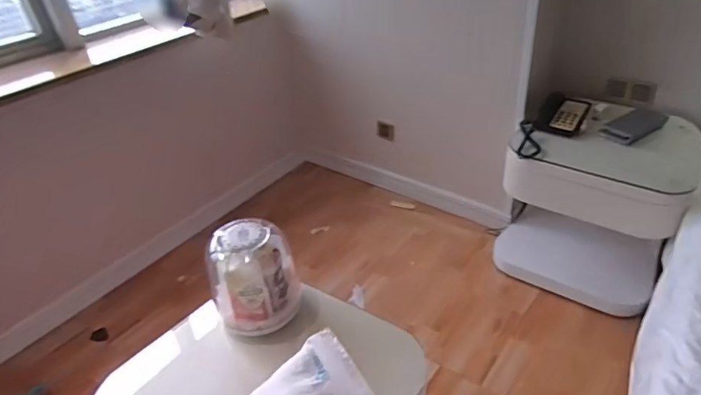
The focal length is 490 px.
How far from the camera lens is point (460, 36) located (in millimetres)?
1895

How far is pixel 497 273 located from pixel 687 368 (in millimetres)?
976

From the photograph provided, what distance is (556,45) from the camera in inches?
75.78

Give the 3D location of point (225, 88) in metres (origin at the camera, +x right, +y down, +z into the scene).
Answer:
(-0.513, -0.450, 2.073)

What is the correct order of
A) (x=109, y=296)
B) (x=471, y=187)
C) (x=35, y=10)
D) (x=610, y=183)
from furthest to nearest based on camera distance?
(x=471, y=187)
(x=109, y=296)
(x=35, y=10)
(x=610, y=183)

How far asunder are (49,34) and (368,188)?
139.6 cm

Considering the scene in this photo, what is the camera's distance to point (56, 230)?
1667mm

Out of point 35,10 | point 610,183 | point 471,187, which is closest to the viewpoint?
point 610,183

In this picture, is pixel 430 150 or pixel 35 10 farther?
pixel 430 150

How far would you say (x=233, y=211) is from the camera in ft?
7.701

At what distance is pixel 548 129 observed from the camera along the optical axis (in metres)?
1.712

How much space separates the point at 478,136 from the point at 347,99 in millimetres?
673

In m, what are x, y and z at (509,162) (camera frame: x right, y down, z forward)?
(0.566, -0.126, 1.716)

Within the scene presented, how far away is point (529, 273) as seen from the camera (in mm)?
1869

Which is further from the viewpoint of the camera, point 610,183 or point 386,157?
point 386,157

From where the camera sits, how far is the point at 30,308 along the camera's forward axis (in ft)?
5.585

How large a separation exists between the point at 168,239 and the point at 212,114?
564 millimetres

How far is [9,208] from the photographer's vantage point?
1.514 metres

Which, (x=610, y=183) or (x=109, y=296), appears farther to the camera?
(x=109, y=296)

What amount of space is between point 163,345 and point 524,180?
125.9cm

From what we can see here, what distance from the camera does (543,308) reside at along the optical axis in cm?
175.2

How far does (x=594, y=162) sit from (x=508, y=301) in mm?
602

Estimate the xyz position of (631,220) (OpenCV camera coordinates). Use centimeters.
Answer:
(89.5, 7.1, 150.5)
